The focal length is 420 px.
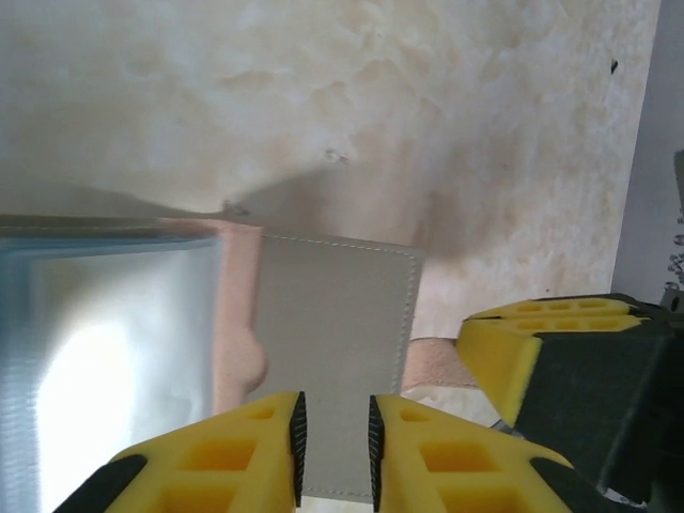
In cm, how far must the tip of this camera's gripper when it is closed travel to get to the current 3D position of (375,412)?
1.2

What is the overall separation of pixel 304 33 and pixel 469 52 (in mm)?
115

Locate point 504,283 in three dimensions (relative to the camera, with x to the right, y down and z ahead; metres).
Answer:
(0.127, 0.018, 0.314)

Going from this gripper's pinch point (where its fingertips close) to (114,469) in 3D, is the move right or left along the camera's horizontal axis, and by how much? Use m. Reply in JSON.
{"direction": "left", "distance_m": 0.032}

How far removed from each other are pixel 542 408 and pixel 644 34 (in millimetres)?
448

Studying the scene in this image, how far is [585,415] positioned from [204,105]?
6.50 inches

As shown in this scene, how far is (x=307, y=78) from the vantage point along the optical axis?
168 millimetres

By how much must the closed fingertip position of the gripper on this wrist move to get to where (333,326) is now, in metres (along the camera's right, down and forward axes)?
(-0.001, -0.010, 0.062)

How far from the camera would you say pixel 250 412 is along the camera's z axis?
0.080 meters

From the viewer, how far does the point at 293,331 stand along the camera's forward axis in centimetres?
15.8

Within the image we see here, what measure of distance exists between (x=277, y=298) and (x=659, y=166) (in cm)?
55.8

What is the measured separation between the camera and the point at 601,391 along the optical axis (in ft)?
0.442

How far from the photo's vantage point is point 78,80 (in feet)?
0.388

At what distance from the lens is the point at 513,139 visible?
28.2 cm

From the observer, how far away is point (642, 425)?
133 millimetres

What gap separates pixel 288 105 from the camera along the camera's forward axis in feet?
0.539

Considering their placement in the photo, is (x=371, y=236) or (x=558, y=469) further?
(x=371, y=236)

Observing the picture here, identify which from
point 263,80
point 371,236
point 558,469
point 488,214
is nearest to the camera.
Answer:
point 558,469

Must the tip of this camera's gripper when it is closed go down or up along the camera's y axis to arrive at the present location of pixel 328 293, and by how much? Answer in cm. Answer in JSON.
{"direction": "up", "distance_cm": 2.2}

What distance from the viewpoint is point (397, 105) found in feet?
0.669

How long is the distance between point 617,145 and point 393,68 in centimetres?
34.0

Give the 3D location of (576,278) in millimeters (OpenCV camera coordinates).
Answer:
(240, 18, 414)

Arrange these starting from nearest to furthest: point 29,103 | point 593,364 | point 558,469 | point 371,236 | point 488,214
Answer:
point 558,469 < point 29,103 < point 593,364 < point 371,236 < point 488,214

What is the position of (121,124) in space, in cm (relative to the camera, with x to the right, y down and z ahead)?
(-6.5, -4.1, 12.7)

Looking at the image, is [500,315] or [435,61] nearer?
[500,315]

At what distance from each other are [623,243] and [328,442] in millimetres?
548

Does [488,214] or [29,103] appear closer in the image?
[29,103]
